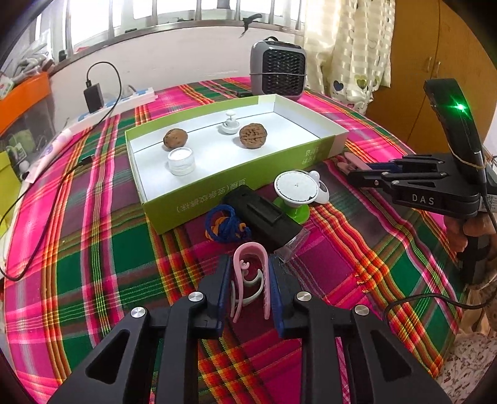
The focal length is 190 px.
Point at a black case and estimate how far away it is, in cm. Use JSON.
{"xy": [264, 218], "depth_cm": 13.2}
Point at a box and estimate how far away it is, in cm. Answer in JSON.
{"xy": [236, 174], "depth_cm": 14.3}
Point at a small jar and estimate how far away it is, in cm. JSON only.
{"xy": [181, 162], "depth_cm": 17.2}
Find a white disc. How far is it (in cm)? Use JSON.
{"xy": [297, 188], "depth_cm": 13.6}
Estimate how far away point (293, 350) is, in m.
0.092
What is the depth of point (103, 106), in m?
0.311
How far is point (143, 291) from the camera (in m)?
0.110
